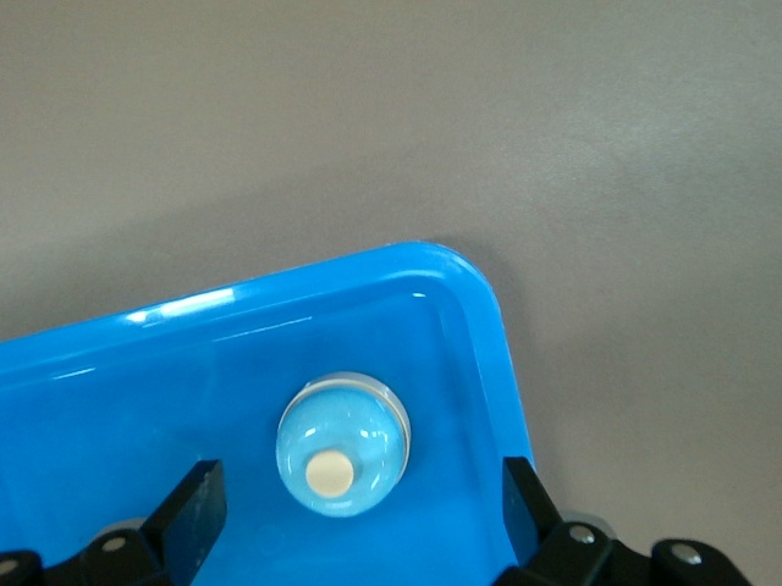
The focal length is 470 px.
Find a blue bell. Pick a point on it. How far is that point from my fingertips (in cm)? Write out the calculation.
Where the fingertips would meet: at (362, 467), depth ~ 16.4 cm
Blue bell: at (341, 447), depth ~ 20.0 cm
Forward = object depth - fingertip depth = 20.0 - 16.4 = 3.6 cm
Right of the fingertips ~ -1.1 cm
Down from the fingertips ~ 0.5 cm
Total distance = sqrt(forward**2 + right**2 + down**2) = sqrt(3.6**2 + (-1.1)**2 + 0.5**2) = 3.8 cm
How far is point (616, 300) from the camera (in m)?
0.224
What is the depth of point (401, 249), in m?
0.197
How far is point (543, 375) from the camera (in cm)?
22.9
